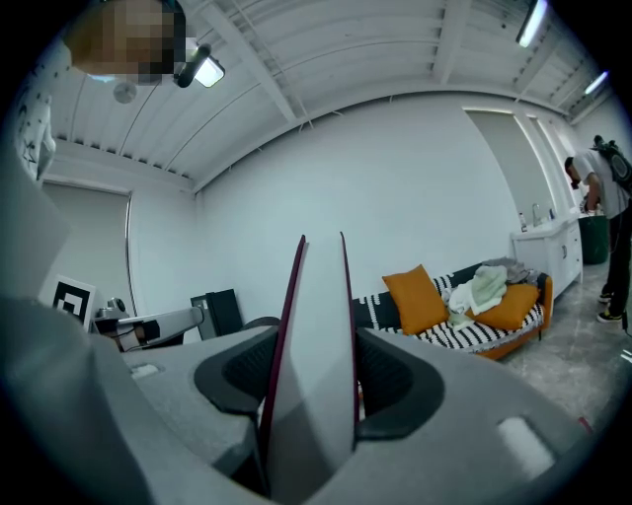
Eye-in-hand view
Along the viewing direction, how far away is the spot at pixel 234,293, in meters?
1.697 meters
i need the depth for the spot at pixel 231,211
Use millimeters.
1737 millimeters
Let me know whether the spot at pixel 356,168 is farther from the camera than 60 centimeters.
yes
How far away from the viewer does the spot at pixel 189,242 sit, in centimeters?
169.9 centimeters
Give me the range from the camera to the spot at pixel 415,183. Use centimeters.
114.4 centimeters
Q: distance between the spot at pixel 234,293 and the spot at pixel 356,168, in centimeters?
198.5 centimeters
